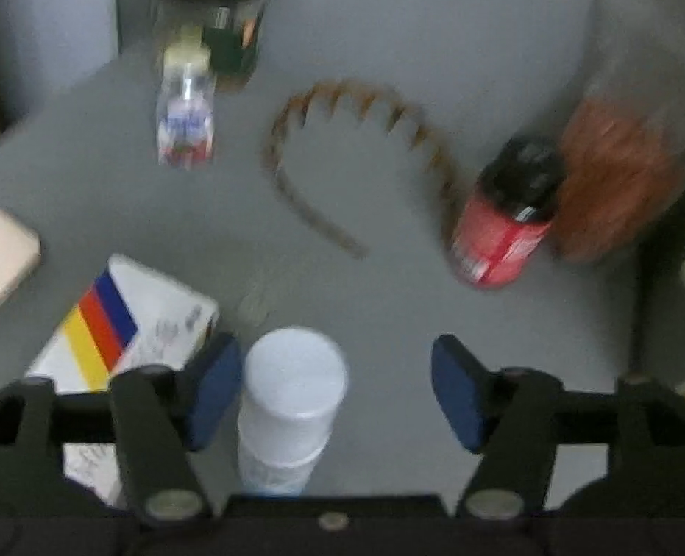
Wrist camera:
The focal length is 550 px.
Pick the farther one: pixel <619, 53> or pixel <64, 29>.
Pixel <64, 29>

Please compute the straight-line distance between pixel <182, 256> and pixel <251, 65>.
7.8 inches

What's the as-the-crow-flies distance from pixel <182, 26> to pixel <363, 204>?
8.4 inches

